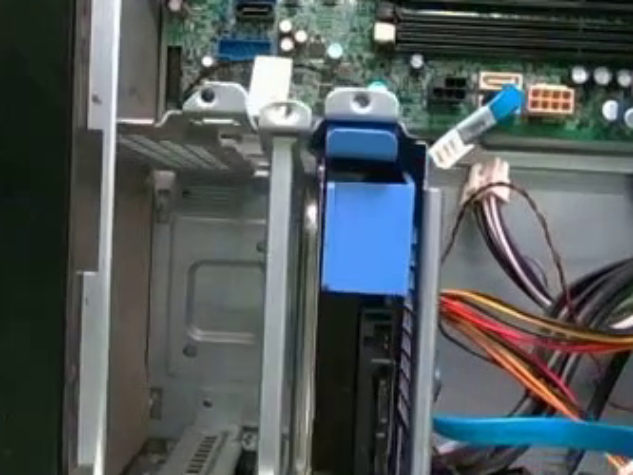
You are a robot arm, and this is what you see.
The estimated depth of the spot at (x=141, y=447) from the camera is 12.4 inches.
Measured in 3D, the distance from the spot at (x=394, y=282) to the spot at (x=141, y=447) is 7.2 inches.
The camera sees the spot at (x=443, y=171) at a depth of 12.8 inches.
Measured from the camera, the spot at (x=192, y=65) is 12.4 inches away.
With the spot at (x=394, y=282) set to zero depth, the spot at (x=470, y=230) sits at 5.9 inches.
By my estimate, the spot at (x=548, y=95) is 12.0 inches from the camera.
